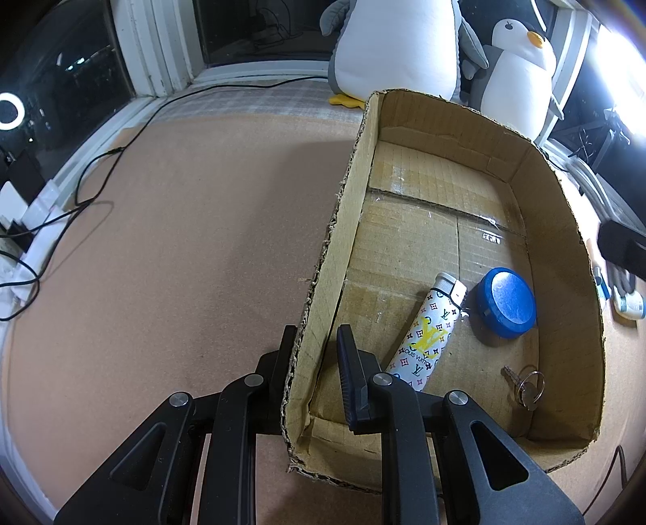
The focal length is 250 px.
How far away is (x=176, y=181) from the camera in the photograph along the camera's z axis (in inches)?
7.89

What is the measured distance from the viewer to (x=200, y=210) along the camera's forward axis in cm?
18.1

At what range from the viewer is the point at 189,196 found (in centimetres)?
18.9

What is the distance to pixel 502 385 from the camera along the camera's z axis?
11.0 centimetres

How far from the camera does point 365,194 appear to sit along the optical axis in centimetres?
18.2

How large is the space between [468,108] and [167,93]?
51.2 centimetres

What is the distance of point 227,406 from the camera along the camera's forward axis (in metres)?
0.064

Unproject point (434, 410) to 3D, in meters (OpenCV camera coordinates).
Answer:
(0.038, 0.046, 0.066)

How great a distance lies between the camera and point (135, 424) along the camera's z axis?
0.102 metres

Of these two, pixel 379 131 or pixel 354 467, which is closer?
pixel 354 467

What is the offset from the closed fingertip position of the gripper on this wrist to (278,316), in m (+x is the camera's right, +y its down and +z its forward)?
(-0.023, -0.007, 0.011)

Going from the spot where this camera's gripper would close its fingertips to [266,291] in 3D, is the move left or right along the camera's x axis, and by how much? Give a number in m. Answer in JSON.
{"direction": "left", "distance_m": 0.032}

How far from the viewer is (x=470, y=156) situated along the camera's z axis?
199mm

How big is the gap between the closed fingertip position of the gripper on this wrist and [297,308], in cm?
2.2

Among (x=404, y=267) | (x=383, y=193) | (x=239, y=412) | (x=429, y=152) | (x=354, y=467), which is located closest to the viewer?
(x=239, y=412)

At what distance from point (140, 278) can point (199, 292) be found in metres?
0.057

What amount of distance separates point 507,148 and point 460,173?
6.3 centimetres

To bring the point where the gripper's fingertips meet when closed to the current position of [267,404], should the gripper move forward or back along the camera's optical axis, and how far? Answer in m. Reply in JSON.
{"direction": "back", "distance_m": 0.059}

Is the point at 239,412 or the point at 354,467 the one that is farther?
the point at 354,467

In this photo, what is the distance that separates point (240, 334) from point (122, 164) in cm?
28.9

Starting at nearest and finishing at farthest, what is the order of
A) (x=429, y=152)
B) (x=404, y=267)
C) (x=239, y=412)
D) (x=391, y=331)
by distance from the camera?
(x=239, y=412), (x=391, y=331), (x=404, y=267), (x=429, y=152)

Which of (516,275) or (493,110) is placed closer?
(516,275)

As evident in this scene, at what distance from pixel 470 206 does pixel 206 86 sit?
47.2 centimetres

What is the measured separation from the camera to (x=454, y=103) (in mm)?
165

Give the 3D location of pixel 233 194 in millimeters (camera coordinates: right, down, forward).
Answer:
(-70, -61, 189)

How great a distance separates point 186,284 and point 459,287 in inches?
6.82

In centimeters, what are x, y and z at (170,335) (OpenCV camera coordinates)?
(-9.4, 4.2, 13.3)
